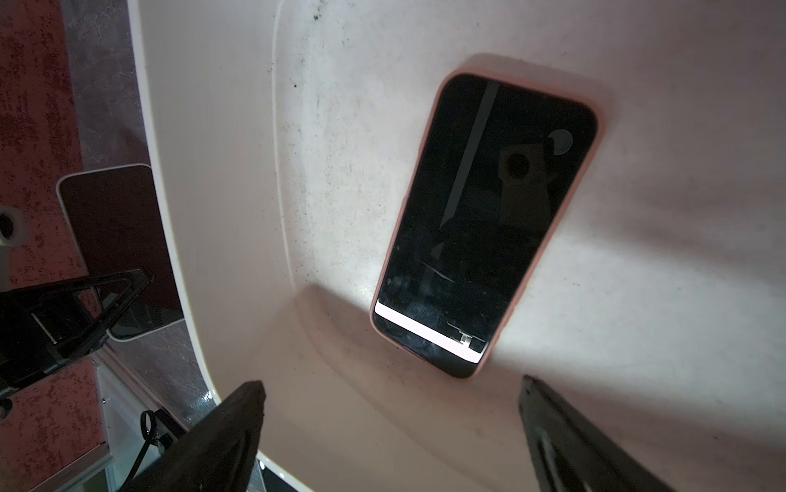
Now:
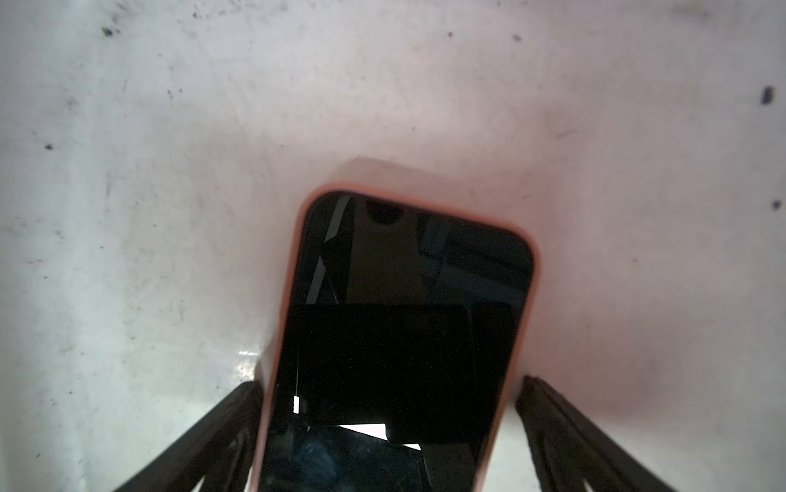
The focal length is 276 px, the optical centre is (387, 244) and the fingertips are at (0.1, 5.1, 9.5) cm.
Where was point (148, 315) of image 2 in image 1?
[336, 170]
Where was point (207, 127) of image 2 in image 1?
[360, 57]
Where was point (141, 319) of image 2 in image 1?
[333, 172]
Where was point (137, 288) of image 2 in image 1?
[331, 155]
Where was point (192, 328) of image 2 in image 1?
[355, 176]
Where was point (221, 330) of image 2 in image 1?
[369, 176]
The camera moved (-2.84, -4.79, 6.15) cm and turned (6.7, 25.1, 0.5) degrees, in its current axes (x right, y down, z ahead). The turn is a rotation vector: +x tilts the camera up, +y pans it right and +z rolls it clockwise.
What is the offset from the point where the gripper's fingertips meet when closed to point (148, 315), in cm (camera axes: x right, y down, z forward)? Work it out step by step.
In image 1: (336, 170)
Lens distortion: small, but non-square pixels can throw off triangulation
Depth ≈ 9.5 cm
Right of the camera = (x - centre x) × depth / focal length = (148 - 387) × 9.5 / 276 = -8.2 cm
Down from the camera = (y - centre y) × depth / focal length = (315 - 244) × 9.5 / 276 = 2.4 cm
Offset = (right, down, depth) - fingertips = (-8.2, 2.4, 9.5) - (0.1, 5.1, 9.5) = (-8.3, -2.7, 0.0) cm
Between the fingers? no
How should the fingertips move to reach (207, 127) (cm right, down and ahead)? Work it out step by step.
In image 1: (360, 57)
Lens distortion: small, but non-square pixels can throw off triangulation
Depth ≈ 8.6 cm
Right of the camera ≈ -5.6 cm
Down from the camera ≈ -3.4 cm
Offset = (right, down, depth) - fingertips = (-5.6, -3.4, 8.6) - (0.1, 5.1, 9.5) = (-5.7, -8.5, -0.9) cm
Between the fingers? no
